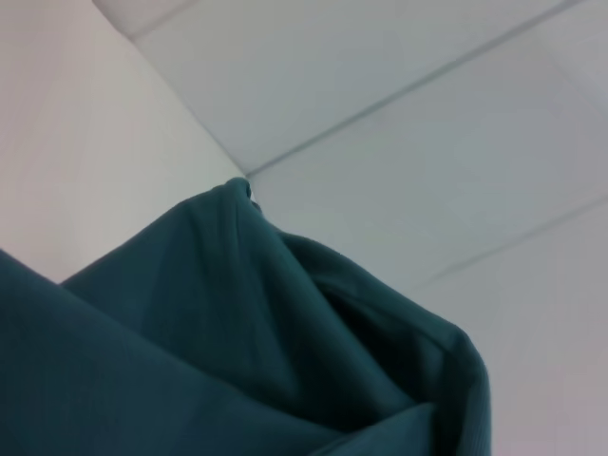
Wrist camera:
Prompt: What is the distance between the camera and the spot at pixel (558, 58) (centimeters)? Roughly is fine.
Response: 101 cm.

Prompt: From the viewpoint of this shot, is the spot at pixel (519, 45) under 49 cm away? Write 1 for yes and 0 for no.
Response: 0

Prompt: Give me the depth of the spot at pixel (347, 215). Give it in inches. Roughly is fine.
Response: 41 in.

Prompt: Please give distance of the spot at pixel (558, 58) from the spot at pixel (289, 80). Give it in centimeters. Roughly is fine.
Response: 46 cm.

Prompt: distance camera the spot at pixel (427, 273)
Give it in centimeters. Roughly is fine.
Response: 93 cm.

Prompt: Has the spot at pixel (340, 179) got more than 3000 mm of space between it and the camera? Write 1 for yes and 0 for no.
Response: 0

